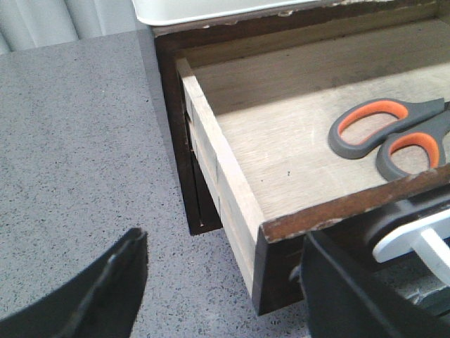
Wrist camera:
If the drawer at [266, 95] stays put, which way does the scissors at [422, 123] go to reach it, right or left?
left
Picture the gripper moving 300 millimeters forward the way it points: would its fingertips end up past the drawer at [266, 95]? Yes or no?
Yes.
